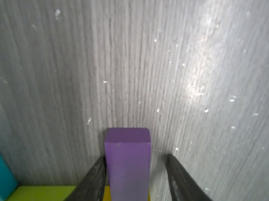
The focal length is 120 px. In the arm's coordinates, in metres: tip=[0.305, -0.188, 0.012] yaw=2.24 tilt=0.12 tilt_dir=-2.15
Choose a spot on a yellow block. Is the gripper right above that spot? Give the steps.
Yellow block: at (107, 195)
Where the gripper would land: (135, 163)
Gap right in the image ≈ -0.024 m
Gap up in the image ≈ -0.026 m
Image right, in the arm's axes = (cos(yaw), sin(yaw)) = (cos(2.24), sin(2.24)) = (-0.620, 0.784)
Image up, in the arm's axes = (-sin(yaw), cos(yaw)) = (-0.784, -0.620)
Move = gap right × image right + gap up × image up = -0.024 × (-0.620, 0.784) + (-0.026) × (-0.784, -0.620) = (0.035, -0.003) m
Goal = tip + move = (0.305, -0.188) + (0.035, -0.003) = (0.340, -0.191) m
Length of the move = √(0.035² + (-0.003)²) = 0.035 m
Lined up (within 0.02 m)? 0.035 ≥ 0.02, so no
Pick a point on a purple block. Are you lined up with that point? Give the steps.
Purple block: at (127, 165)
Where the gripper would land: (135, 163)
Gap right in the image ≈ -0.004 m
Gap up in the image ≈ 0.015 m
Image right, in the arm's axes = (cos(yaw), sin(yaw)) = (cos(2.24), sin(2.24)) = (-0.620, 0.784)
Image up, in the arm's axes = (-sin(yaw), cos(yaw)) = (-0.784, -0.620)
Move = gap right × image right + gap up × image up = -0.004 × (-0.620, 0.784) + 0.015 × (-0.784, -0.620) = (-0.009, -0.012) m
Goal = tip + move = (0.305, -0.188) + (-0.009, -0.012) = (0.296, -0.200) m
Length of the move = √((-0.009)² + (-0.012)²) = 0.015 m
Lined up (within 0.02 m)? 0.015 < 0.02, so yes
